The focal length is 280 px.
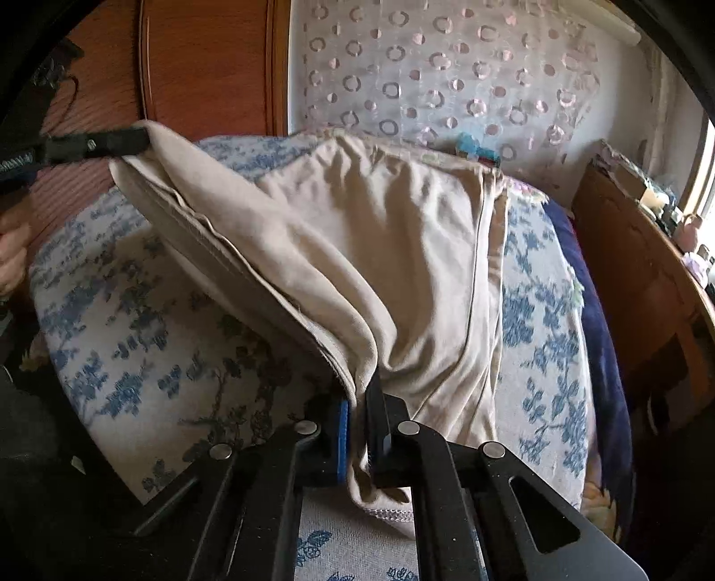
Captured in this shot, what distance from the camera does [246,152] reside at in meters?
0.39

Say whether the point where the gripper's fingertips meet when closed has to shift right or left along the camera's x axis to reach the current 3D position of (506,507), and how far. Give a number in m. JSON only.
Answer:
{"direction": "right", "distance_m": 0.033}

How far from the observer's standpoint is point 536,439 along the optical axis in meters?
0.14

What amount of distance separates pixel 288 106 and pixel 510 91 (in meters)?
1.71

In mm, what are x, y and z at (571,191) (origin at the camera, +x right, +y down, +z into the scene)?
(1612, -864, 1493)

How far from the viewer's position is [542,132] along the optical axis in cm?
131.6

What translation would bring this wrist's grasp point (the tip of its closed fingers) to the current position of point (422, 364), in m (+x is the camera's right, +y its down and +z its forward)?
(0.034, -0.006, 0.015)

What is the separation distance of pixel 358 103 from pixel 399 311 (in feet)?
7.01

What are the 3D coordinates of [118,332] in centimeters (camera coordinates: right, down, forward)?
(-18.7, 2.0, 16.1)

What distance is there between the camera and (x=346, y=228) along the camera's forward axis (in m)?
0.24

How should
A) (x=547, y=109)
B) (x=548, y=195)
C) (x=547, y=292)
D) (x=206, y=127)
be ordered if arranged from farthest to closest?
(x=548, y=195) > (x=547, y=109) > (x=206, y=127) > (x=547, y=292)

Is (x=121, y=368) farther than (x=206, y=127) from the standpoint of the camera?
No

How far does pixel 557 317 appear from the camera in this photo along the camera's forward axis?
20.1 cm

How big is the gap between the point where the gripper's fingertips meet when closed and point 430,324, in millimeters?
55

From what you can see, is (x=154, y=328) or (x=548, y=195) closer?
(x=154, y=328)

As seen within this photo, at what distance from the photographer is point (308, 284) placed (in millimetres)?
122

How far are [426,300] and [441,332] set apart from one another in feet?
0.08

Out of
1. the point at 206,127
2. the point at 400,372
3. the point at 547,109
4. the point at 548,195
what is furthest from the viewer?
the point at 548,195

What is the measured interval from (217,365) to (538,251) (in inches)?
12.67

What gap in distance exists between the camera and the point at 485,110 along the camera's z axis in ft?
4.65

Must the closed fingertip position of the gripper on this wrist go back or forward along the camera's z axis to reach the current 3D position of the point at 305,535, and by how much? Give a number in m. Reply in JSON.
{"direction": "back", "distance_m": 0.027}

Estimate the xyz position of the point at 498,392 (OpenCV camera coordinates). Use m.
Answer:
(0.091, 0.055, 0.158)

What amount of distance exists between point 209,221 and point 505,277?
0.774ft

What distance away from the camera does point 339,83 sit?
1.60 m

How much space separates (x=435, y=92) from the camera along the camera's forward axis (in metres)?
1.45

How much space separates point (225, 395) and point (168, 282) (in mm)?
116

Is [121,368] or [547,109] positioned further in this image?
[547,109]
